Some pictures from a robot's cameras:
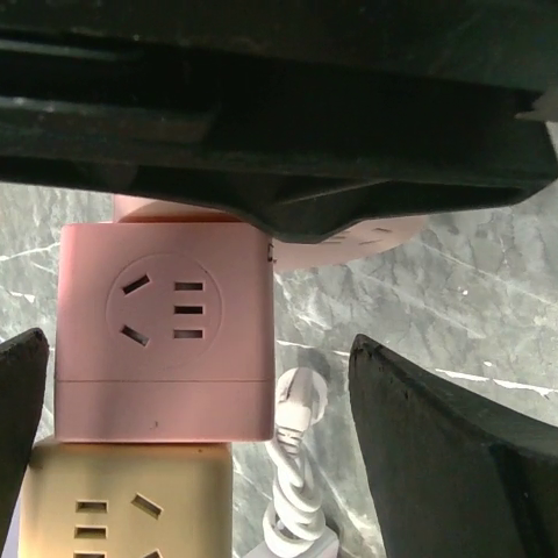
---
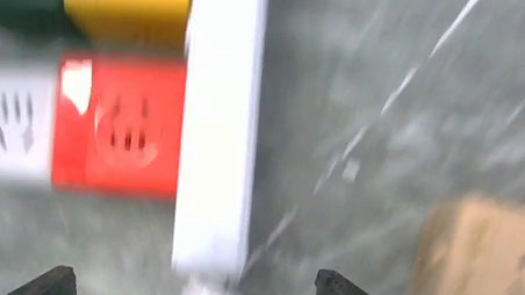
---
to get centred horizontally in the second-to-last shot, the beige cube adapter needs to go right.
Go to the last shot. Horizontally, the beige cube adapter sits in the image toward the right.
